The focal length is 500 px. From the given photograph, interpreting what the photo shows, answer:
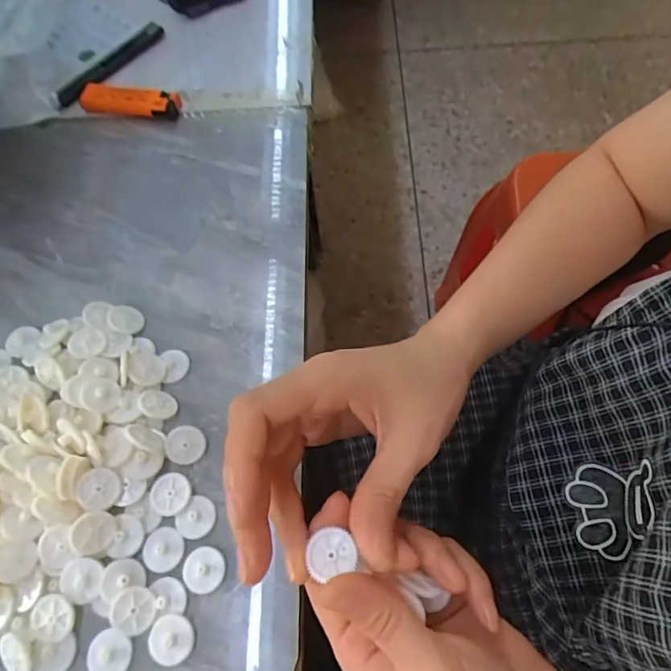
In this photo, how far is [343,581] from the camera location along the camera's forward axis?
19.5 cm

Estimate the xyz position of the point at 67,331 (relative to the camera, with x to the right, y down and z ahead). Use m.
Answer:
(-0.173, -0.003, 0.323)

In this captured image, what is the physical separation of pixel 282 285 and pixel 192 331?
6.7 centimetres

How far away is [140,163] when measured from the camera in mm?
398

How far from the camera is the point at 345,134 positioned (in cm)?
150.8

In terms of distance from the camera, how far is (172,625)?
0.25m

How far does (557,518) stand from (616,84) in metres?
1.73

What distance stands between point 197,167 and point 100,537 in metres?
0.27

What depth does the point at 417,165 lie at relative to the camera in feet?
4.82

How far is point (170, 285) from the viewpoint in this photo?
0.34 meters

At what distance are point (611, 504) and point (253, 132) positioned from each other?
1.173 ft

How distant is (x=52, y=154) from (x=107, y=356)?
207mm

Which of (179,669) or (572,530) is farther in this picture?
(572,530)

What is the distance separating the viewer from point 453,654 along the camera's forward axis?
192 millimetres

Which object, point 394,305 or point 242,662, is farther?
point 394,305

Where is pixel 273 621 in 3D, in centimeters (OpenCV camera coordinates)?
(-3.1, 14.1, 24.8)

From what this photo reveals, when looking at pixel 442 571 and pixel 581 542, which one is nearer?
pixel 442 571

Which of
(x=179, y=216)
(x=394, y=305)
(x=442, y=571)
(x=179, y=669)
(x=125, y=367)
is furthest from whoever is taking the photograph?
(x=394, y=305)

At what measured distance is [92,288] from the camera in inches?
13.57

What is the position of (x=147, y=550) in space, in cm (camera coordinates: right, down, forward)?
(-9.9, 11.3, 26.4)

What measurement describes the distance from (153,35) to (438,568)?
496mm

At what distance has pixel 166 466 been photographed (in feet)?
0.92

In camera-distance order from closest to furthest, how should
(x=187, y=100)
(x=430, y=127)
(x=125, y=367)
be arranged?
(x=125, y=367), (x=187, y=100), (x=430, y=127)
